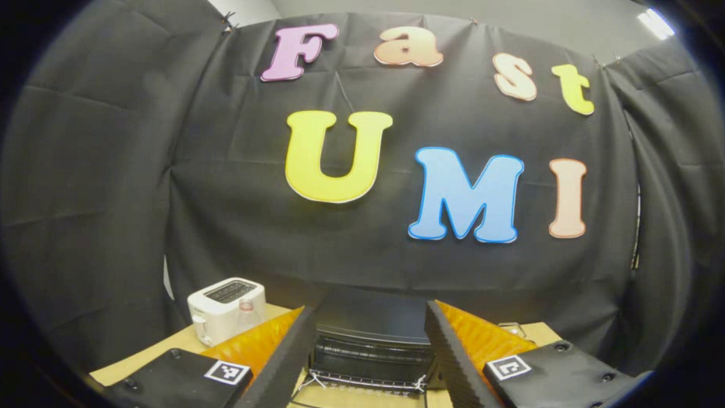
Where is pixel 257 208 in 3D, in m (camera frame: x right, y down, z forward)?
(-0.348, 0.017, 0.772)

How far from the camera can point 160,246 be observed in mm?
682

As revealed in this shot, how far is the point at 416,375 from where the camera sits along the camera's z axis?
0.44 metres

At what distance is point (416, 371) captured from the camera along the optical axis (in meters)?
0.45

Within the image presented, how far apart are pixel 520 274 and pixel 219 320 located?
890mm

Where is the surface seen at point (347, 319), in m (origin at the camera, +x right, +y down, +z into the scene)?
(-0.031, 0.276, 0.467)

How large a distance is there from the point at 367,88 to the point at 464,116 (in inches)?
13.73

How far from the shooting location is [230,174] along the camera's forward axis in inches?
30.56

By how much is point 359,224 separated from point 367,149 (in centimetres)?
26.4

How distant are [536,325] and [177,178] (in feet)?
4.98

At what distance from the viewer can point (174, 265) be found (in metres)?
0.77

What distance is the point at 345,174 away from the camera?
0.77m

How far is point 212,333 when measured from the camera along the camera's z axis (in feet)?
1.41

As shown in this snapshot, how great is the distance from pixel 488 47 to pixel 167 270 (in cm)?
167.7

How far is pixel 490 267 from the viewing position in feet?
2.27

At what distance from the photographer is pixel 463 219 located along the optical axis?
706 millimetres

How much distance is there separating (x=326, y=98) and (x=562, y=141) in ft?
2.95

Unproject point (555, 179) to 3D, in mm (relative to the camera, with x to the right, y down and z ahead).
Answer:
(677, -93, 672)
